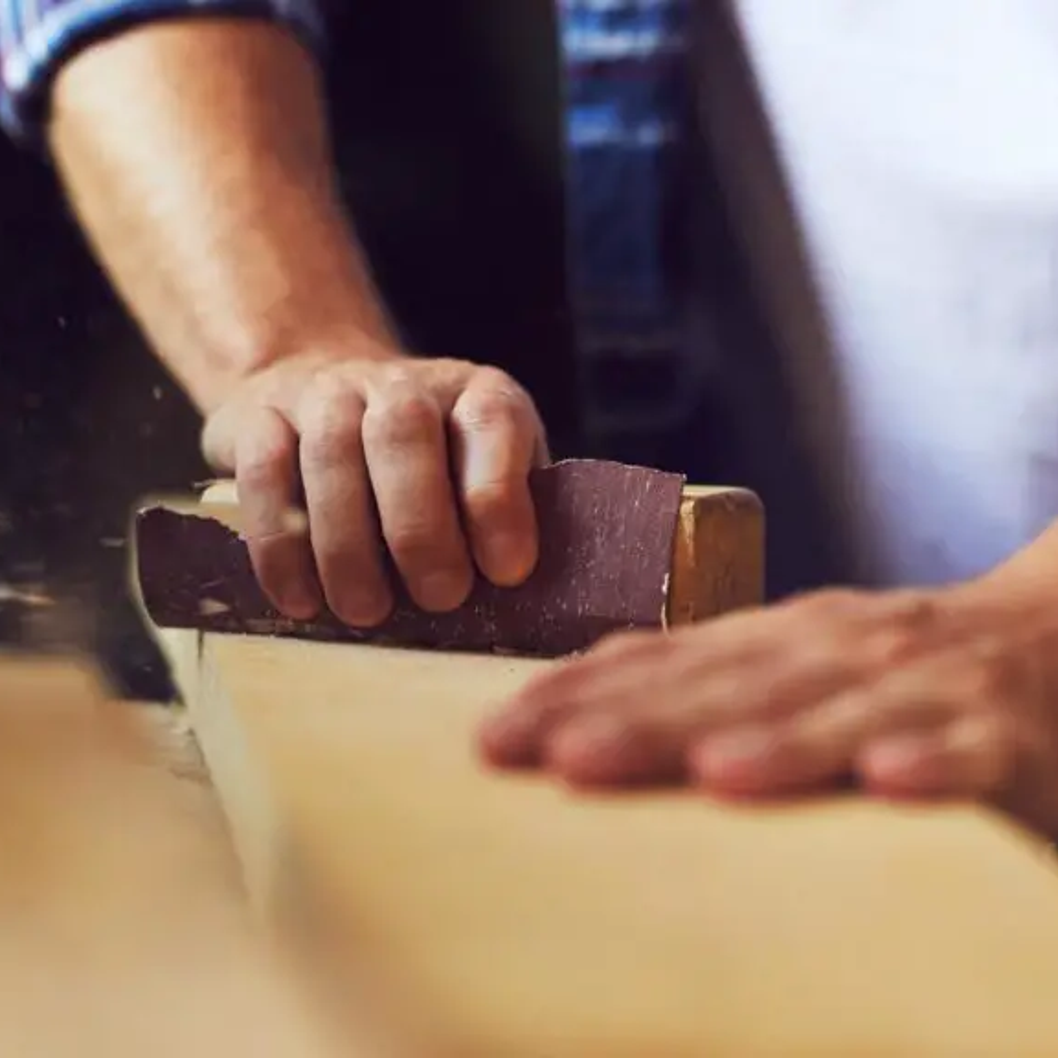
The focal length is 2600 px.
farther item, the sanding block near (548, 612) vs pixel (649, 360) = pixel (649, 360)
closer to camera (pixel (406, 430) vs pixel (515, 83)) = pixel (406, 430)
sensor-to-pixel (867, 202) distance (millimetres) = 896
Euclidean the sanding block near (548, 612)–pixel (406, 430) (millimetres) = 65
